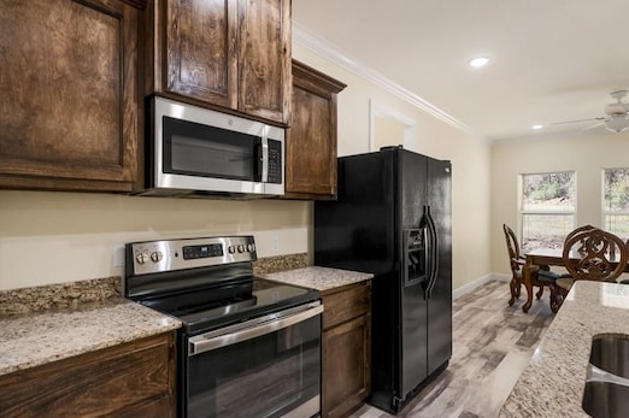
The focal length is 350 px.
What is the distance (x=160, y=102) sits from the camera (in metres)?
1.51

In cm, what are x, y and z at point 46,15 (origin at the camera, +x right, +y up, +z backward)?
(-101, 73, -133)

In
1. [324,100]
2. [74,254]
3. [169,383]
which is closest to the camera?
[169,383]

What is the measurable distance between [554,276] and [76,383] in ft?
16.1

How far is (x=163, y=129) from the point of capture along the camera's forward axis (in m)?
1.52

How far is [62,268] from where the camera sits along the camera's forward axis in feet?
5.18

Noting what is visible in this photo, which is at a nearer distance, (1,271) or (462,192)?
(1,271)

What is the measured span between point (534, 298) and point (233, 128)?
207 inches

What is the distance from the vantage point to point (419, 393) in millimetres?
2567

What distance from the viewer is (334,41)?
2782 millimetres

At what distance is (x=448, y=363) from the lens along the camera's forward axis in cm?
304

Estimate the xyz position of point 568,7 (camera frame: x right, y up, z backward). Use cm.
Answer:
(165, 131, -227)

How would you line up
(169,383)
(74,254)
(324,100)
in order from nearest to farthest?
(169,383) → (74,254) → (324,100)

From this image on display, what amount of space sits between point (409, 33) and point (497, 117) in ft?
9.76

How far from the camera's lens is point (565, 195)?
5.77 meters

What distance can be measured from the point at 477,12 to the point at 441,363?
2574 millimetres

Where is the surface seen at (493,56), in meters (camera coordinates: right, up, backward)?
(1.53, 1.31, -2.98)

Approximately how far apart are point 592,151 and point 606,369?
18.6 feet

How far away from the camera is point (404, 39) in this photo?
2.71 m

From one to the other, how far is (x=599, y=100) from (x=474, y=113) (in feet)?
4.44

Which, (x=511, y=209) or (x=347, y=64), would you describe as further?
(x=511, y=209)

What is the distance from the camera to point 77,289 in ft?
5.27

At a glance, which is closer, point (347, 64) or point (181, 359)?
point (181, 359)
